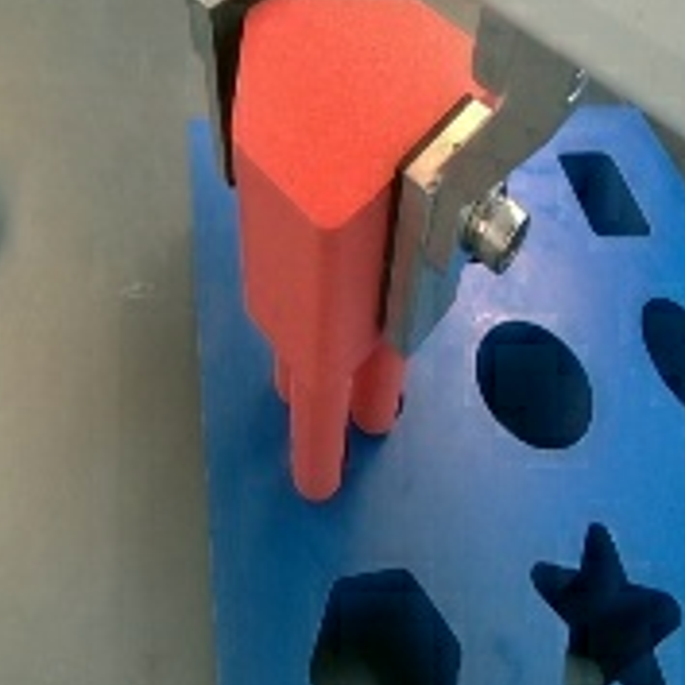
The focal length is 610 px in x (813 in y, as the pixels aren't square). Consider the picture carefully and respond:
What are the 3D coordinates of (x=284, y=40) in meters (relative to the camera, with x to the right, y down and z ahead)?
(-0.013, -0.049, 0.129)

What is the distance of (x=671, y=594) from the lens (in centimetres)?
19.2

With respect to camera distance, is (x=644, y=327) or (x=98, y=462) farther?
(x=644, y=327)

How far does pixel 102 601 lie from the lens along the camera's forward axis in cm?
21.2

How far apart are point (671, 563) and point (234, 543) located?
0.452 feet

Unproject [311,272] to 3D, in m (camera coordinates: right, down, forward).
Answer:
(-0.006, -0.010, 0.117)

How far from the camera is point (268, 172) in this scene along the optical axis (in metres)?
0.113

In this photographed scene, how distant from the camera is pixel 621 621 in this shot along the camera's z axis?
0.206 metres

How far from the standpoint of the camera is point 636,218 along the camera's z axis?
0.933 ft

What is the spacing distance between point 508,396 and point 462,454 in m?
0.066

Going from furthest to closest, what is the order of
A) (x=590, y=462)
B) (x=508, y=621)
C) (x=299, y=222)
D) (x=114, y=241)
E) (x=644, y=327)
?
(x=114, y=241) > (x=644, y=327) > (x=590, y=462) > (x=508, y=621) > (x=299, y=222)

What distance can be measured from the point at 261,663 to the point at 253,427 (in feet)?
0.187

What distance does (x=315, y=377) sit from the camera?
0.138 metres

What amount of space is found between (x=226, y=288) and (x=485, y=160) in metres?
0.135

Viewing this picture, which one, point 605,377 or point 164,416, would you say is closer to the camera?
point 605,377

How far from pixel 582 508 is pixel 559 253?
9.1 centimetres

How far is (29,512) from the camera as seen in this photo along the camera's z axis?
0.223m

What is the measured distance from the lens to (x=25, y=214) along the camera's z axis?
0.962 ft

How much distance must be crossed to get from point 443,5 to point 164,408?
0.316m

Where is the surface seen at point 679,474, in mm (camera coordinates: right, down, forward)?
(115, 34, 215)

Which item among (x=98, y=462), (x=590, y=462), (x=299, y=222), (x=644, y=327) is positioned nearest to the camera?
(x=299, y=222)

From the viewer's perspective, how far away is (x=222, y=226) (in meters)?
0.238
